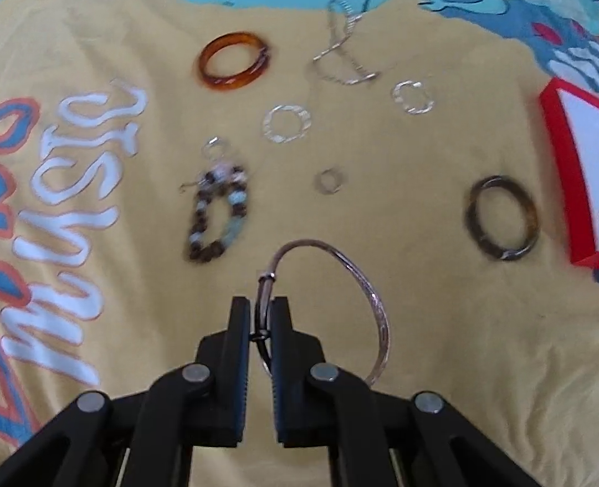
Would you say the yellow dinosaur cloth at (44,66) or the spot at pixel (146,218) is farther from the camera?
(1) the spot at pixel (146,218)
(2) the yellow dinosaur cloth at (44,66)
2

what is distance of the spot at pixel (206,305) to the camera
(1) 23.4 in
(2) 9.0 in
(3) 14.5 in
2

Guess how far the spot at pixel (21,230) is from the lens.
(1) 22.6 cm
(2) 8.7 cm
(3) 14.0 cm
1

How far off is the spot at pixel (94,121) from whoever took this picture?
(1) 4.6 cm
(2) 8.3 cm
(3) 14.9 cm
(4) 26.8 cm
4

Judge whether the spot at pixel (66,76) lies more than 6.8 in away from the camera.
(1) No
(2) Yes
2

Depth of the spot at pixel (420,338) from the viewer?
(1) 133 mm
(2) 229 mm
2

